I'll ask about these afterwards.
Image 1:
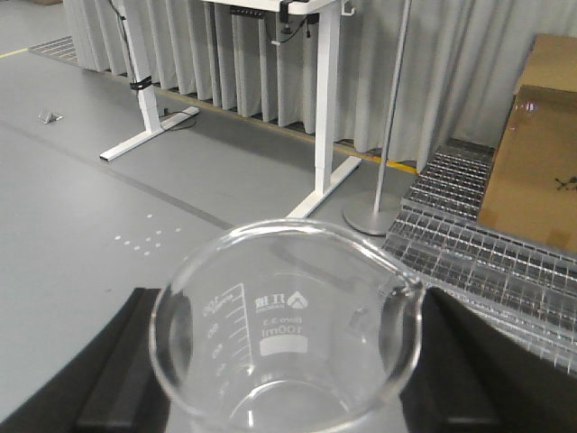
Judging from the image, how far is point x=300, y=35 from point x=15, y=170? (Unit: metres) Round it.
1.5 metres
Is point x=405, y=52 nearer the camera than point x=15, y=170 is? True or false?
True
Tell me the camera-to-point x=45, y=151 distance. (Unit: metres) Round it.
2.3 metres
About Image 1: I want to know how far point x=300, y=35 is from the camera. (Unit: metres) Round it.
2.1 metres
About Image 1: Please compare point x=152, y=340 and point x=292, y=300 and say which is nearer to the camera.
Point x=152, y=340
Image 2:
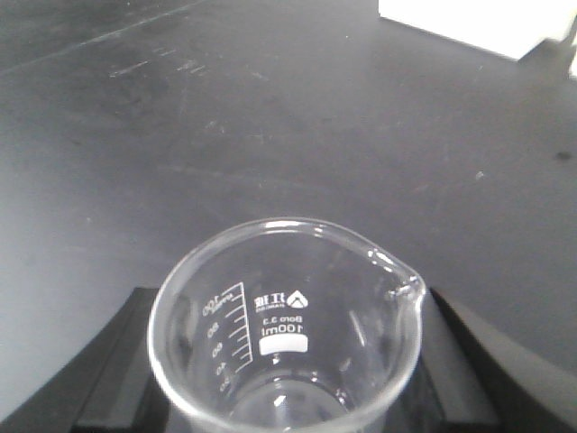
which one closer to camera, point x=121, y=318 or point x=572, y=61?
Point x=121, y=318
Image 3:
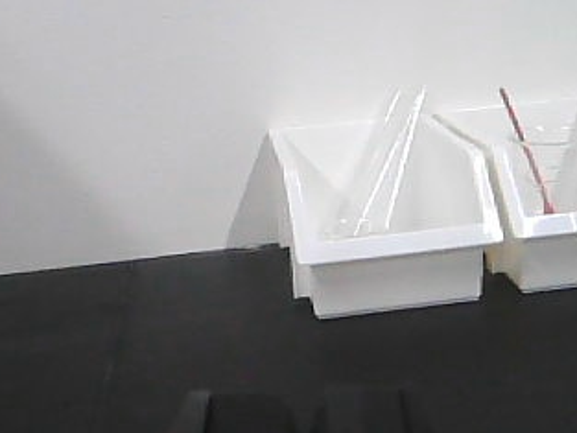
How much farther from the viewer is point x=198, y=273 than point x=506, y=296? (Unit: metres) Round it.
0.1 metres
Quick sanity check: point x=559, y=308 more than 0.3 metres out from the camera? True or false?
True
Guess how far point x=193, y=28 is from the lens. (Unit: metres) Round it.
0.8 metres
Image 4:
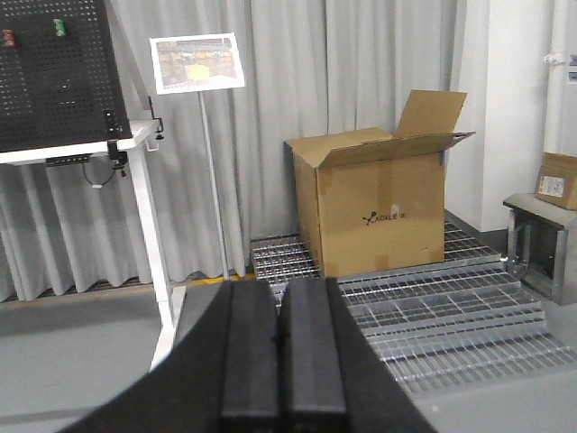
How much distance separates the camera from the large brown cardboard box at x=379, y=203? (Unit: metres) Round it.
1.7 metres
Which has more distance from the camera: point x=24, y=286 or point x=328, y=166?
Point x=24, y=286
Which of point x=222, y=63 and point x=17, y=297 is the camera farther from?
Point x=17, y=297
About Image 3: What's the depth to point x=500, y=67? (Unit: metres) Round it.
0.9 metres
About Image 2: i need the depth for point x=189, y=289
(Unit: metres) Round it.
0.1 metres
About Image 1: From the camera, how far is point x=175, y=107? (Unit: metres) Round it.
2.7 metres
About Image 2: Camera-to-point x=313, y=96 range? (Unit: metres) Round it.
0.3 metres
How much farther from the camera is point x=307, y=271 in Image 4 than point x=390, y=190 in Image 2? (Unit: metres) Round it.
1.6 metres
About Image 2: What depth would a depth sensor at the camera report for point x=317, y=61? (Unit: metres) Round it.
0.4 metres
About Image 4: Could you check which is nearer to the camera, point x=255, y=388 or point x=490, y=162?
Point x=255, y=388
